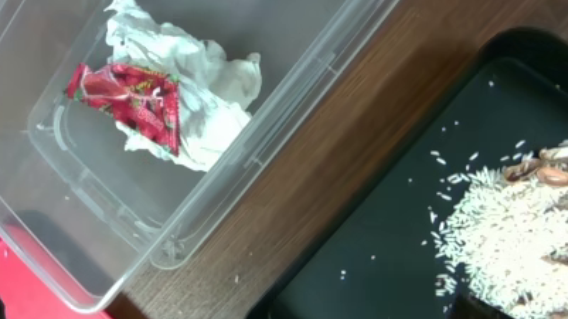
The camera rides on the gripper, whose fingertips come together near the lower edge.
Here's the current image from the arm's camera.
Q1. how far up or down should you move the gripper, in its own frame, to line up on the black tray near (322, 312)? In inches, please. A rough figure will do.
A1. Shift 7 inches down.

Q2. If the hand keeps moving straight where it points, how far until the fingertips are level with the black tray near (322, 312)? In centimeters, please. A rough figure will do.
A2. About 18 centimeters.

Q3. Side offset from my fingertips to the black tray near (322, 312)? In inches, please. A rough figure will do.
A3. It comes to 3 inches right.

